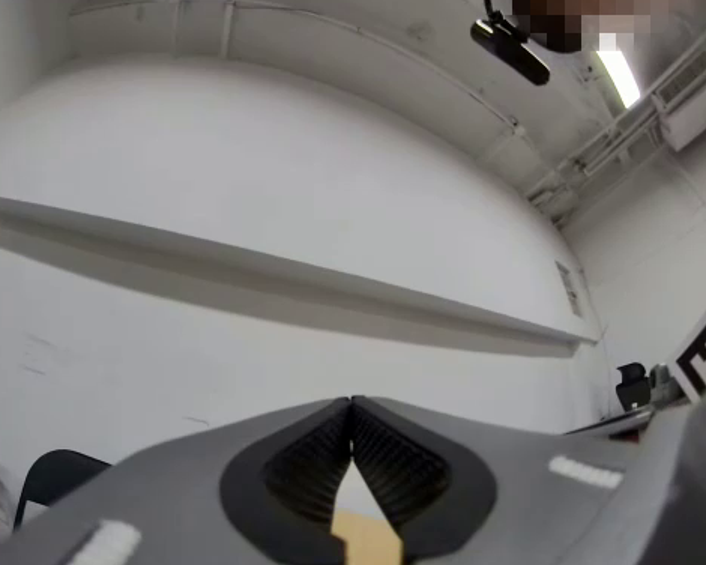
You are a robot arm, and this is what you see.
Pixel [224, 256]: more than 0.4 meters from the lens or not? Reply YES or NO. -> YES
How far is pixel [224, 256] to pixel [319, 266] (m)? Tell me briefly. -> The direct distance between pixel [224, 256] and pixel [319, 266] works out to 0.30 meters.
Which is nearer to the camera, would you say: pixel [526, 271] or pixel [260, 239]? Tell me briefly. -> For pixel [526, 271] versus pixel [260, 239], closer to the camera is pixel [260, 239].
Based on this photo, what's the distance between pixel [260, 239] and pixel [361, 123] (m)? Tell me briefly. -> The vector from pixel [260, 239] to pixel [361, 123] has a length of 1.11 meters.
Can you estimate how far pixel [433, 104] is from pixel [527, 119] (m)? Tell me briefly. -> Measured in 3D, the distance from pixel [527, 119] to pixel [433, 104] is 1.04 meters.
